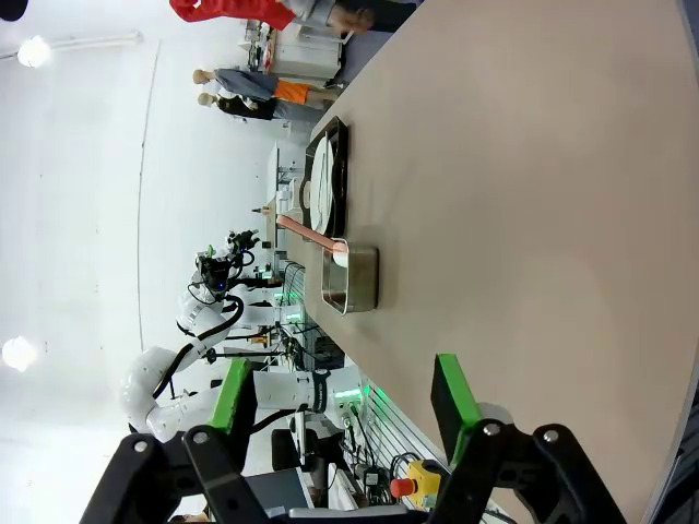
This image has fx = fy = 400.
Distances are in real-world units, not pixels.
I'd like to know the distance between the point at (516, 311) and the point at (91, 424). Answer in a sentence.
It comes to 185.1 inches.

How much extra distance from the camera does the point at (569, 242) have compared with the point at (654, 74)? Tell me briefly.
By about 3.6 inches.

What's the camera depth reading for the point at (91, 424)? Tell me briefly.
Roughly 138.5 inches.

